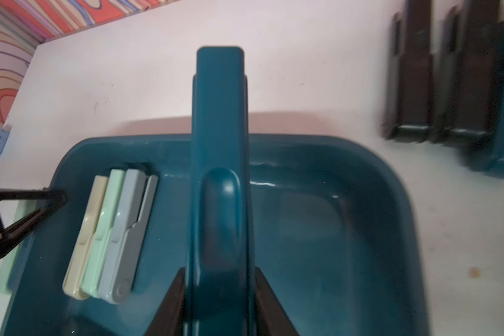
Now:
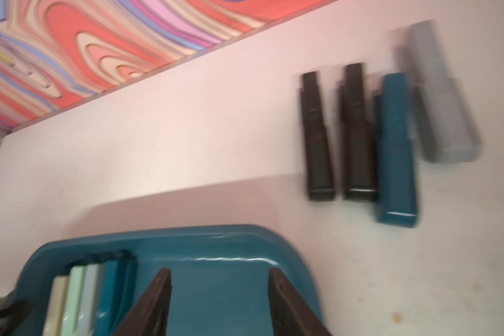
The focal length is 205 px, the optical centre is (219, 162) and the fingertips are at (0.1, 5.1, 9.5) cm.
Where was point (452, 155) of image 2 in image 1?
out of view
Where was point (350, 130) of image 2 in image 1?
[467, 61]
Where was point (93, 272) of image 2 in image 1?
[133, 175]
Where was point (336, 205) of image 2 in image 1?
[421, 148]
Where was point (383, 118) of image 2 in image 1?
out of view
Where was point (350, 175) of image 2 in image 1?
[457, 112]
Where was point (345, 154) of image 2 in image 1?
[452, 90]
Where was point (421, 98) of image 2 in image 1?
out of view
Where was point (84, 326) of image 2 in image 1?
[121, 224]
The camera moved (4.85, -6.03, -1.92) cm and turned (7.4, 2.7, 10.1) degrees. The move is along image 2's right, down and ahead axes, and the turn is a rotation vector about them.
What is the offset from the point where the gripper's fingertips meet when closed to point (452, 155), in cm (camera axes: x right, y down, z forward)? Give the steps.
Same point in image 1: out of view, so can't triangulate
Depth: about 17.9 cm
Right of the camera = (x - centre x) * depth / focal length = (452 - 219) * 17.9 / 205 = 20.3 cm
Down from the camera = (y - centre y) * depth / focal length = (155 - 162) * 17.9 / 205 = -0.6 cm
From the fingertips = (right, down, depth) - fingertips = (20.3, -0.6, 17.9) - (0.1, 5.1, 9.5) = (20.2, -5.7, 8.4) cm
Between the fingers? no
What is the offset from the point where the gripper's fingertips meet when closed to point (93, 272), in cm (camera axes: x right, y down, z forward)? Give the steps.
Same point in image 1: (133, 175)
Lens distortion: small, but non-square pixels can throw off triangulation
Depth: about 26.1 cm
Right of the camera: about -16.0 cm
Down from the camera: about 13.0 cm
From the fingertips = (right, down, depth) - fingertips = (-16.0, 13.0, 26.1) - (0.1, 5.1, 9.5) = (-16.1, 7.9, 16.6) cm
Between the fingers? no
